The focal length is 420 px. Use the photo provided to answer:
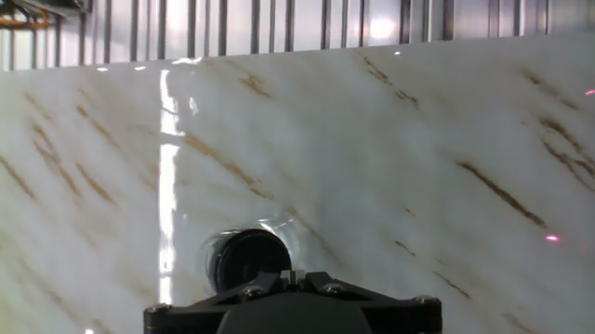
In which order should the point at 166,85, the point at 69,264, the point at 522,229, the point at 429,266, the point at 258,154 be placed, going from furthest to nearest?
1. the point at 69,264
2. the point at 166,85
3. the point at 258,154
4. the point at 429,266
5. the point at 522,229

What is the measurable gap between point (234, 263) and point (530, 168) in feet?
0.885

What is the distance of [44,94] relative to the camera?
21.70 inches

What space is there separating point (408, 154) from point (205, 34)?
0.265m

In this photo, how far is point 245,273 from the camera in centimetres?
31.9

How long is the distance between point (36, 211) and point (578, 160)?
0.621m

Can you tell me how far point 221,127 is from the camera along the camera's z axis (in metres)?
0.472

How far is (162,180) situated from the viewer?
496 millimetres

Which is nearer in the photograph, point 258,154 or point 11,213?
point 258,154

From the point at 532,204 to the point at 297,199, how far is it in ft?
0.722

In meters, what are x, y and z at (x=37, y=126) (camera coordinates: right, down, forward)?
(-0.345, -0.048, 0.555)

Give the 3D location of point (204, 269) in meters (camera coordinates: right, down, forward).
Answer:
(-0.108, 0.121, 0.477)

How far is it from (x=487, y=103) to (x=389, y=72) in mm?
95

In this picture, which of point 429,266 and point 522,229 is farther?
point 429,266

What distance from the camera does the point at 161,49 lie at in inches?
19.67

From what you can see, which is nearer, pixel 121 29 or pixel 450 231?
pixel 450 231

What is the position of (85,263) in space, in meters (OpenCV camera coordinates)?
(-0.271, 0.127, 0.531)

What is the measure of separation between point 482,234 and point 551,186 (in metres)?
0.072

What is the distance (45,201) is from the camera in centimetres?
55.1

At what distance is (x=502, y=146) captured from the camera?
1.254ft

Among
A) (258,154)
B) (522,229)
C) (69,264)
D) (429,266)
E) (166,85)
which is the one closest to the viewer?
(522,229)

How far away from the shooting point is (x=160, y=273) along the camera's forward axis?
1.628 feet

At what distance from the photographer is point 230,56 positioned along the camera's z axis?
1.540ft
